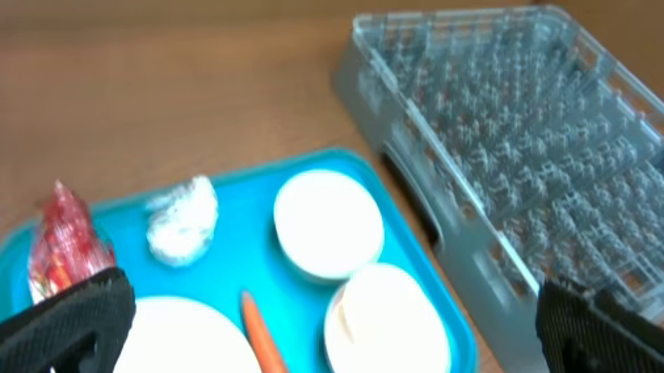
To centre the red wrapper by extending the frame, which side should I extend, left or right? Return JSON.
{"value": "left"}
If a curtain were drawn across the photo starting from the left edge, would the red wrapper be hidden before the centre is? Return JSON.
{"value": "yes"}
